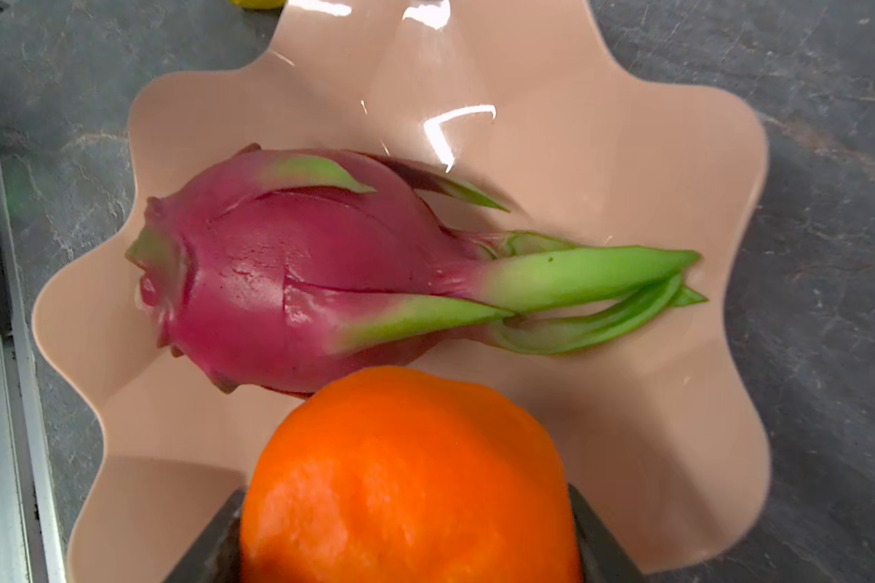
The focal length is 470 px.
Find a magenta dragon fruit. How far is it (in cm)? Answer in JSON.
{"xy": [308, 276], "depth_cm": 13.7}
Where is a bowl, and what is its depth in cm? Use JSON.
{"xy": [479, 82], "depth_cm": 21.0}
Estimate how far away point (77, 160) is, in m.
0.322
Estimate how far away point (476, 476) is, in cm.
7.5
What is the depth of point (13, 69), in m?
0.389
